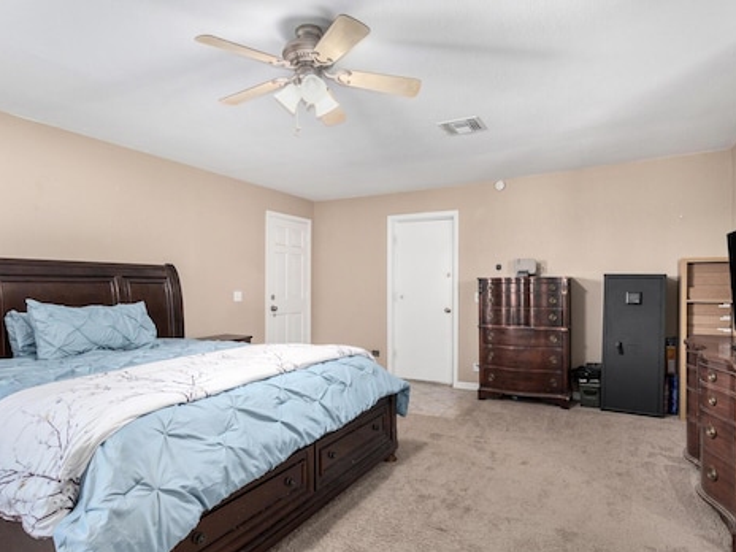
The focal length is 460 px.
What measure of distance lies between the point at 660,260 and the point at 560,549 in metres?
3.40

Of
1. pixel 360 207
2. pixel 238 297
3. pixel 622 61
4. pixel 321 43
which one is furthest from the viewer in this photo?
pixel 360 207

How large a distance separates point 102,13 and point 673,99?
3305 mm

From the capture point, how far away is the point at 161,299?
3955 mm

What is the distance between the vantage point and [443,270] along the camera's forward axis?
220 inches

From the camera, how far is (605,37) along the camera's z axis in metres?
2.26

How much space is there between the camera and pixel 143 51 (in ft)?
7.83

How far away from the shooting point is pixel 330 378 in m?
2.55

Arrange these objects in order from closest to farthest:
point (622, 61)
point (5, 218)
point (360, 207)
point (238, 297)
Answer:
point (622, 61) → point (5, 218) → point (238, 297) → point (360, 207)

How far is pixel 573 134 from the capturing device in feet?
12.0

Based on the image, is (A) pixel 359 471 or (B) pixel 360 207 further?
(B) pixel 360 207

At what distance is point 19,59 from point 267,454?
2.44m

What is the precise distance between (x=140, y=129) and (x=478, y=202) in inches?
140

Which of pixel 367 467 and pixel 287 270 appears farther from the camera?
pixel 287 270

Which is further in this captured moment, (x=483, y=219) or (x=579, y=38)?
(x=483, y=219)

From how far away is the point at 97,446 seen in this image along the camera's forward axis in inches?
58.3

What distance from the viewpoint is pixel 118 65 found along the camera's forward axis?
2.53 metres

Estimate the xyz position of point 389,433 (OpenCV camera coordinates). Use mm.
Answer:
(147, 1098, 3135)

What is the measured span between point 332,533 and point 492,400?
9.84 ft

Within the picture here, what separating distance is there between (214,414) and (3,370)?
1366mm

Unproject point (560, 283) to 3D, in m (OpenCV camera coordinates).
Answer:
(1.89, 0.07, 4.49)

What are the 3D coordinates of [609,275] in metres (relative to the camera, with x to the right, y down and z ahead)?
(2.30, 0.00, 4.36)

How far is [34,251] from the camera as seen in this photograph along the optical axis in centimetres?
329
